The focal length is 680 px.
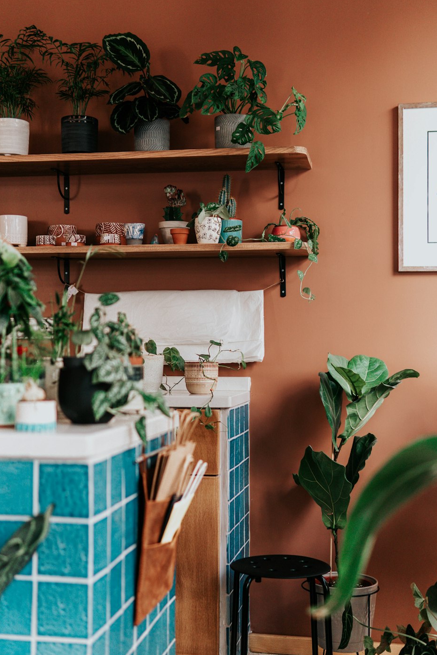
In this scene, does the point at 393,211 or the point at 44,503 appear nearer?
the point at 44,503

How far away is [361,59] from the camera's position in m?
2.77

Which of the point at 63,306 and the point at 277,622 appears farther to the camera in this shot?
the point at 277,622

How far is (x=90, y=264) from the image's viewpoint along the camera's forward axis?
9.70 feet

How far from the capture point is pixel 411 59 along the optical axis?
273cm

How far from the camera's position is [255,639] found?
275 cm

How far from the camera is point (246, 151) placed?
2.56 meters

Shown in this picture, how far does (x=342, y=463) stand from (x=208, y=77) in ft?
5.24

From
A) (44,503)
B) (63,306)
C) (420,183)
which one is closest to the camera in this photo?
(44,503)

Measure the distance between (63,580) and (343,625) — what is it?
156 cm

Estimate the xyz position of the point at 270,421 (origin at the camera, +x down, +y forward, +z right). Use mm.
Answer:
(388, 2814, 215)

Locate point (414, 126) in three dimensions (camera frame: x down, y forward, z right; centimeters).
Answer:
(-80, 270, 78)

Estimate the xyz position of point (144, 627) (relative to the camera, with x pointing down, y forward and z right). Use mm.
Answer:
(606, 1372, -149)

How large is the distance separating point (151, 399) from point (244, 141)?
153 centimetres

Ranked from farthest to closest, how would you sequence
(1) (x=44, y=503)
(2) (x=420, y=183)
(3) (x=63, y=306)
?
(2) (x=420, y=183)
(3) (x=63, y=306)
(1) (x=44, y=503)

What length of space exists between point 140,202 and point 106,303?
5.53 feet

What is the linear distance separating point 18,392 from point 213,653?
1.55 metres

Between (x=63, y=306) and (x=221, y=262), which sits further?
(x=221, y=262)

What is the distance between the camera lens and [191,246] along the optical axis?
2617 mm

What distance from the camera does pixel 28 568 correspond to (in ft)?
3.63

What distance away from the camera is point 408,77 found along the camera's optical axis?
108 inches

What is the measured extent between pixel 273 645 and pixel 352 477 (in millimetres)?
812

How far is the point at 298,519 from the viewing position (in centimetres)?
278
